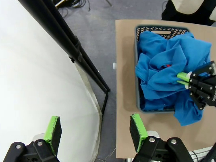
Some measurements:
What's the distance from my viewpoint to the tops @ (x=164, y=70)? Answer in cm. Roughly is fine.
Estimated at 37 cm.
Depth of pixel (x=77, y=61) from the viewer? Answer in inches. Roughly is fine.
I'd estimate 15 in.
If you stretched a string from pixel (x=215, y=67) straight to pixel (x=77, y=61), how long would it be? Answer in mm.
The distance is about 338 mm.
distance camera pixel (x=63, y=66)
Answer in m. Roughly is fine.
That's 1.02 m.
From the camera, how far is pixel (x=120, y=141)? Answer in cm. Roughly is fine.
Maybe 54 cm.
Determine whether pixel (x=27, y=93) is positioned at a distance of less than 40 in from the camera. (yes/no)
yes
